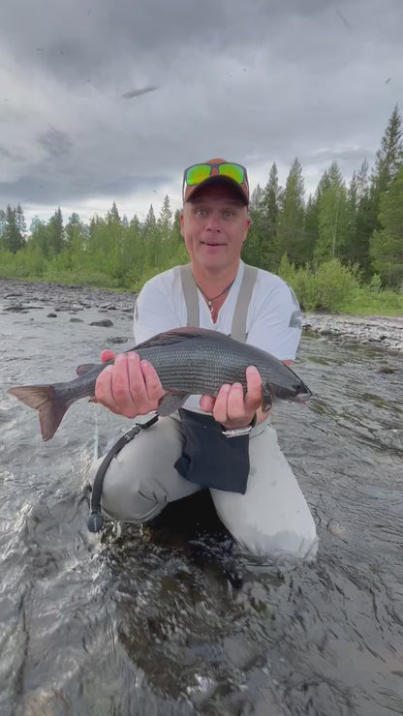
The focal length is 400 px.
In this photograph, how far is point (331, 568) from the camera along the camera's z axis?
3203 millimetres

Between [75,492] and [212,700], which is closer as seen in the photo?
[212,700]

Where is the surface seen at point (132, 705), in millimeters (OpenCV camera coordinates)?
(-370, 1860, 2154)

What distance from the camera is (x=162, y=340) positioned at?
2.89m

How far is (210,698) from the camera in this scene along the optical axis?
2215 millimetres

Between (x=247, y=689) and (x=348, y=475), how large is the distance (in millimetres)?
2835

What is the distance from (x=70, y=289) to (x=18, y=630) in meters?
46.6

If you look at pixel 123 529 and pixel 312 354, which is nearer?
pixel 123 529

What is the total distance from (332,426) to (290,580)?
3.42m

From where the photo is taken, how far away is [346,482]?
4508 mm

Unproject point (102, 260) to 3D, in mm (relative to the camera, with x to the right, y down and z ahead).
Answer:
(-15199, -14902, 61750)

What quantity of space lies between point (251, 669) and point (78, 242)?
75.0 metres

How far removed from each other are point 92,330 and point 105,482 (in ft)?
42.0

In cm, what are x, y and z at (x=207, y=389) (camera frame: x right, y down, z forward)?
(5, 23, 290)

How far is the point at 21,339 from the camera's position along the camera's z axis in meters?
12.6

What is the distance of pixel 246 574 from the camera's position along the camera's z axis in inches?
122

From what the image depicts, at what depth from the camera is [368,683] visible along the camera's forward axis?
2.31m

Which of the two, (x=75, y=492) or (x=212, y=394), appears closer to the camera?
(x=212, y=394)

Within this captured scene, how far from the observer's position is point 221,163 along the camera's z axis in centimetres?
363

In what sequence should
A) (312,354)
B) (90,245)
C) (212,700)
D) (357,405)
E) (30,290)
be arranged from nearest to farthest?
(212,700) < (357,405) < (312,354) < (30,290) < (90,245)

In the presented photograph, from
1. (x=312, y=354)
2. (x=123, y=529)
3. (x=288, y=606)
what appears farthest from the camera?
(x=312, y=354)

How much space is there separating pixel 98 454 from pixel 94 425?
1047 millimetres

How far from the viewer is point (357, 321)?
821 inches
